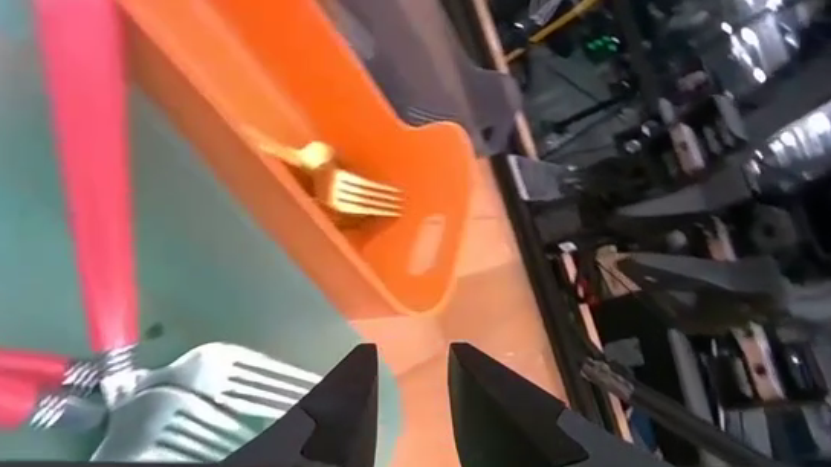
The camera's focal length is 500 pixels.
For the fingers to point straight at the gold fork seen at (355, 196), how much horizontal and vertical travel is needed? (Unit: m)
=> 0.016 m left, 0.004 m up
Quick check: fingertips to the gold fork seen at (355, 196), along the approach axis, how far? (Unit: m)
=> 0.176 m
